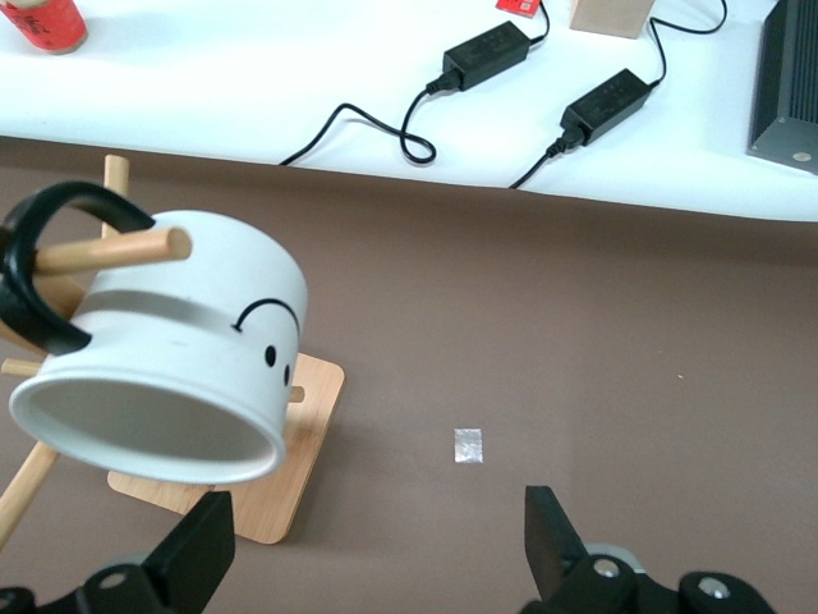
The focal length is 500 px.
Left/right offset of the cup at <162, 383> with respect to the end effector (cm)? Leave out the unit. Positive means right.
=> -7.1
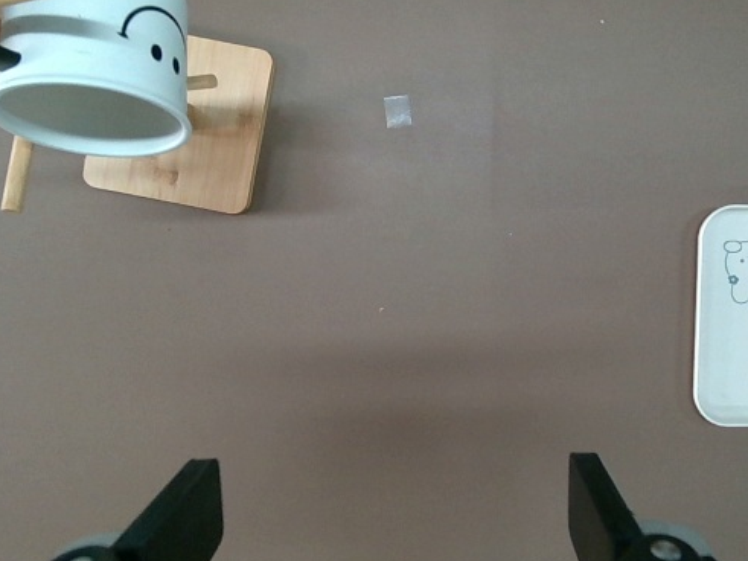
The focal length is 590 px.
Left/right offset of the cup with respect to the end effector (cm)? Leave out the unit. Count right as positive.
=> -15.7
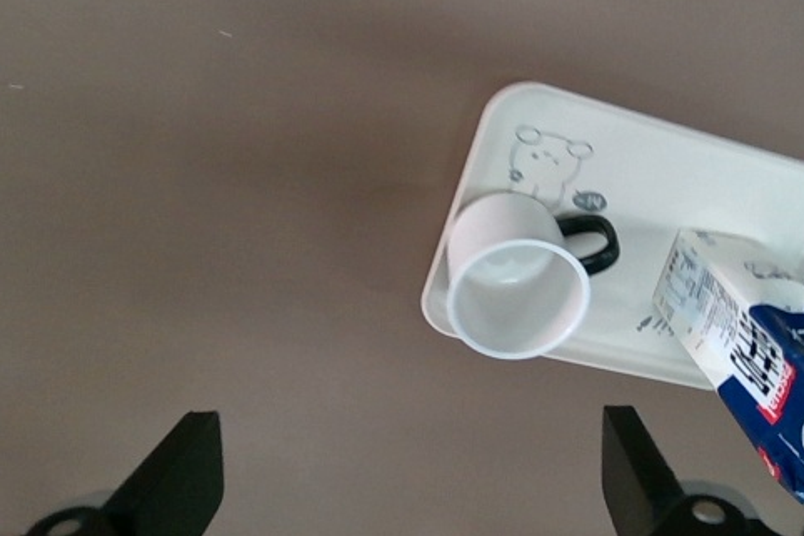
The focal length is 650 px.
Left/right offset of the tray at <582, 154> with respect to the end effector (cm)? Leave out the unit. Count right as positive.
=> 10.3
